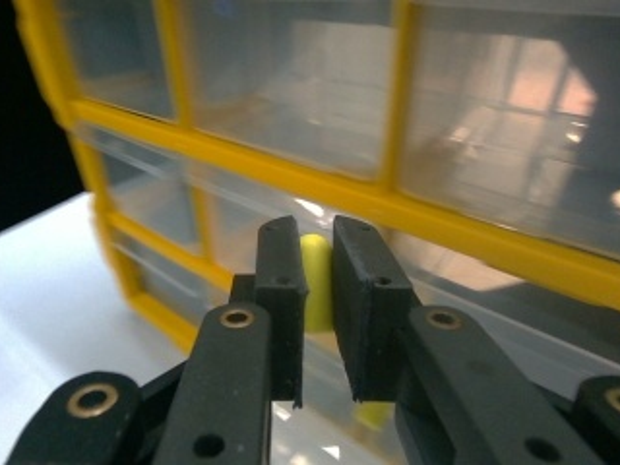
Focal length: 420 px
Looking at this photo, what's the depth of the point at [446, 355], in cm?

Looks like 6.5 centimeters.

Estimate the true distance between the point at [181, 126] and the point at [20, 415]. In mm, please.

That's roughly 277 millimeters.

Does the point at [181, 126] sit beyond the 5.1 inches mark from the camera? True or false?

True.

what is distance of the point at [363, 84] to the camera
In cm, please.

The point at [363, 84] sits about 16.2 centimeters away.

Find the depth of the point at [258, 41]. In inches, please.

I'd estimate 7.2 inches.

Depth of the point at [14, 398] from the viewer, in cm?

About 33.1 centimeters from the camera.

